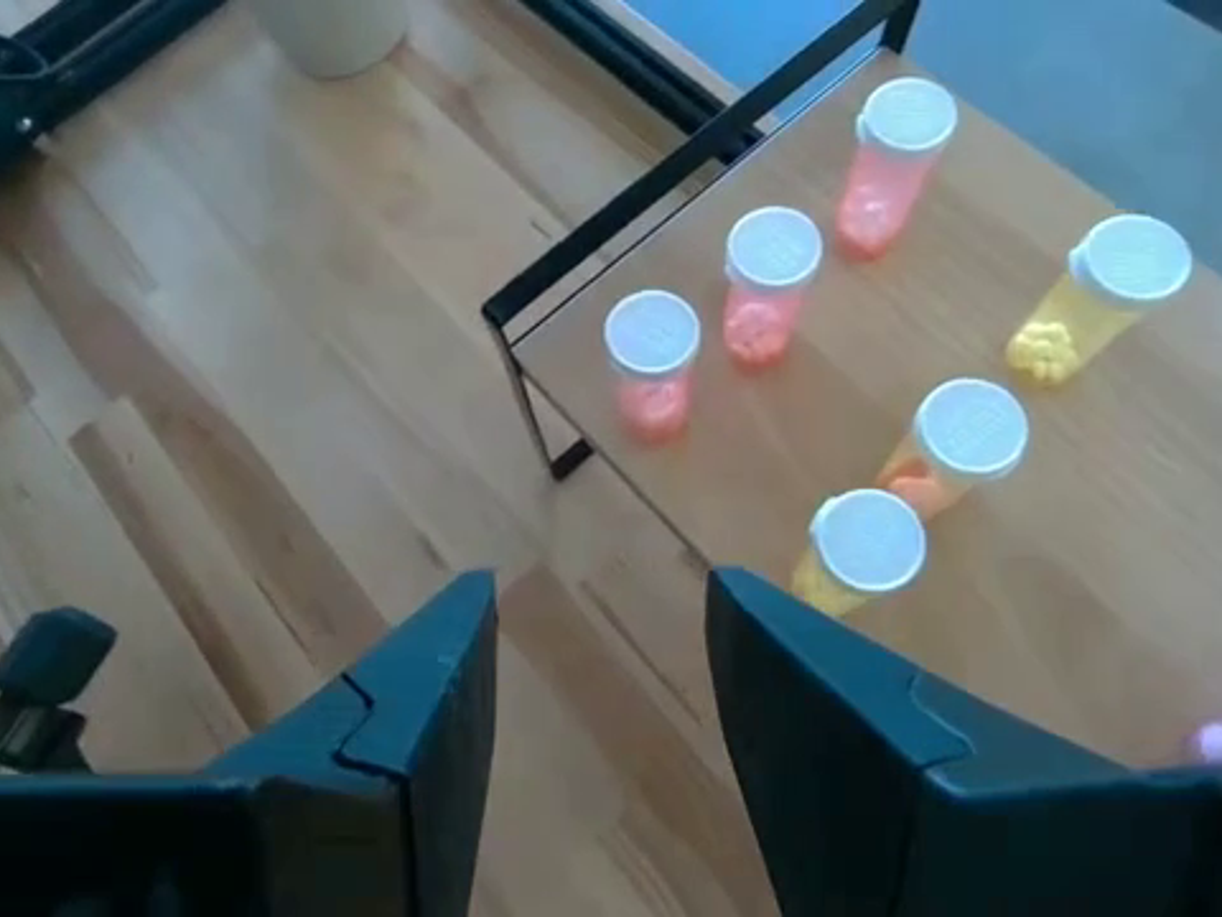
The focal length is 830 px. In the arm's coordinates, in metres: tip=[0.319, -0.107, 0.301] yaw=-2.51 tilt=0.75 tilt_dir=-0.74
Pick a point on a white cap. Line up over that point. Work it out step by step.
White cap: pixel (866, 531)
Spot straight below the gripper: (673, 730)
Gap right in the picture ≈ 0.056 m
Gap up in the picture ≈ 0.037 m
Picture right, in the arm's axes = (cos(yaw), sin(yaw)) = (cos(-2.51), sin(-2.51)) = (-0.807, -0.590)
Picture up, in the arm's axes = (-sin(yaw), cos(yaw)) = (0.590, -0.807)
Move = gap right * picture right + gap up * picture up = 0.056 * (-0.807, -0.590) + 0.037 * (0.590, -0.807) = (-0.023, -0.063) m
Target = tip + move = (0.319, -0.107) + (-0.023, -0.063) = (0.296, -0.170) m
Length of the move = sqrt((-0.023)^2 + (-0.063)^2) = 0.067 m
Lined up to begin with (within 0.02 m)? 0.067 >= 0.02, so no
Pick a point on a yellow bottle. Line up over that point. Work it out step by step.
Yellow bottle: pixel (1126, 276)
Spot straight below the gripper: (673, 730)
Gap right in the picture ≈ 0.133 m
Gap up in the picture ≈ 0.105 m
Picture right, in the arm's axes = (cos(yaw), sin(yaw)) = (cos(-2.51), sin(-2.51)) = (-0.807, -0.590)
Picture up, in the arm's axes = (-sin(yaw), cos(yaw)) = (0.590, -0.807)
Move = gap right * picture right + gap up * picture up = 0.133 * (-0.807, -0.590) + 0.105 * (0.590, -0.807) = (-0.045, -0.163) m
Target = tip + move = (0.319, -0.107) + (-0.045, -0.163) = (0.274, -0.270) m
Length of the move = sqrt((-0.045)^2 + (-0.163)^2) = 0.169 m
Lined up to begin with (within 0.02 m)? 0.169 >= 0.02, so no
